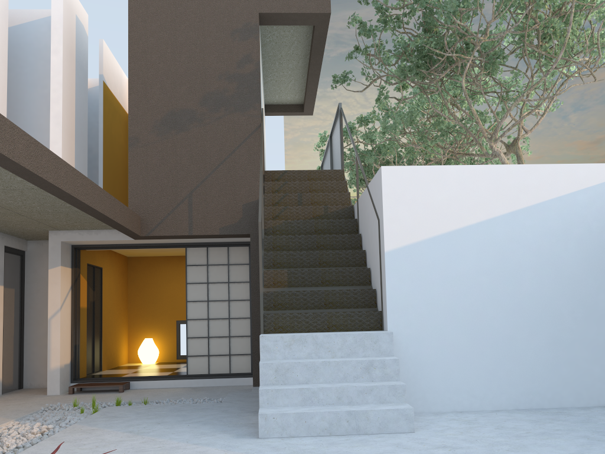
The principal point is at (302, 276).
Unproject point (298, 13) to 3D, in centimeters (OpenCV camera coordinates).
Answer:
(-5, -359, 714)

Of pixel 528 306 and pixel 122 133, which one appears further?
pixel 122 133

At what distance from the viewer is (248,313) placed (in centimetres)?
754

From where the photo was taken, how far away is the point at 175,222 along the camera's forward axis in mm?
6812

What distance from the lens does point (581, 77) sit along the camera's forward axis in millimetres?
6279

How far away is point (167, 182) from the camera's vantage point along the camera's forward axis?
685 cm

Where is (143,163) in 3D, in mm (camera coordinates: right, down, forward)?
(-2083, -1482, 6851)

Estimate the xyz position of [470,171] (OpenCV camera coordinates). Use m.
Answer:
(1.56, -0.97, 4.84)

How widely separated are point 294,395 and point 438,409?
4.69ft

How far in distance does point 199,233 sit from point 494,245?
3.71 meters

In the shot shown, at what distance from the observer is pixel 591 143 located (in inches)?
659

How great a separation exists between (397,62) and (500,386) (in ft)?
17.2

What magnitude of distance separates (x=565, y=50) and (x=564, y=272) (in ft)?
10.6

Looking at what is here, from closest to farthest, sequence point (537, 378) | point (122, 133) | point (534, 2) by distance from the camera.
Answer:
point (537, 378)
point (534, 2)
point (122, 133)

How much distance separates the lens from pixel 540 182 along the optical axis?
4.87 metres

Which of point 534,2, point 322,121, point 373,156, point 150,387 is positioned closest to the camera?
point 534,2

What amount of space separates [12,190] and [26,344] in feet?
11.9

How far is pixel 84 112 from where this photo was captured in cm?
801

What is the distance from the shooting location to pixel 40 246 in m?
7.82

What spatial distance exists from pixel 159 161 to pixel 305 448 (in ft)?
15.4

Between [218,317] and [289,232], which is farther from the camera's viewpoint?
[218,317]

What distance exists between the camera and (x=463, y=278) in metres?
4.76

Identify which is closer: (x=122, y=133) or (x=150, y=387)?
(x=150, y=387)
